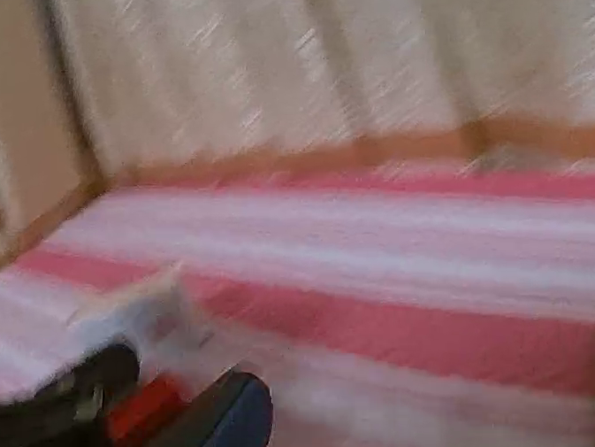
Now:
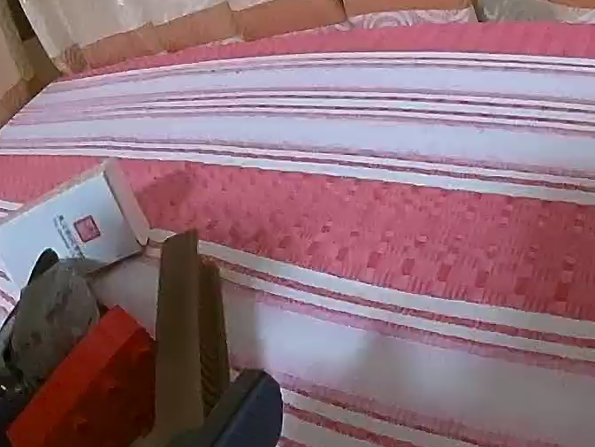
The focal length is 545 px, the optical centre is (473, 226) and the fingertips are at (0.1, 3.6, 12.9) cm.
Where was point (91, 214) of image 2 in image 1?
[160, 314]
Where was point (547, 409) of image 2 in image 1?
out of view
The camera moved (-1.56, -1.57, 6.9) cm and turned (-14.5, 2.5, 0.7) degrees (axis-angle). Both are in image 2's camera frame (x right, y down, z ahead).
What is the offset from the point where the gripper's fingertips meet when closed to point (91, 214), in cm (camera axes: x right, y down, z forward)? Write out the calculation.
In image 1: (160, 314)
Lens distortion: too large to triangulate
Depth ≈ 18.5 cm
Right of the camera ≈ -15.8 cm
Down from the camera ≈ -0.5 cm
From the fingertips = (right, down, depth) − fingertips = (-15.8, -0.5, 18.5) − (0.1, 3.6, 12.9) = (-15.9, -4.1, 5.6) cm
Is that point where the fingertips would close? no
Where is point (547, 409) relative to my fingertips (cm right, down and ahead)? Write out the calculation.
In image 1: out of view, so can't triangulate
Depth ≈ 14.5 cm
Right of the camera ≈ 2.1 cm
Down from the camera ≈ 5.1 cm
From the fingertips = (right, down, depth) − fingertips = (2.1, 5.1, 14.5) − (0.1, 3.6, 12.9) = (2.0, 1.5, 1.6) cm
Is that point where the fingertips would close? maybe
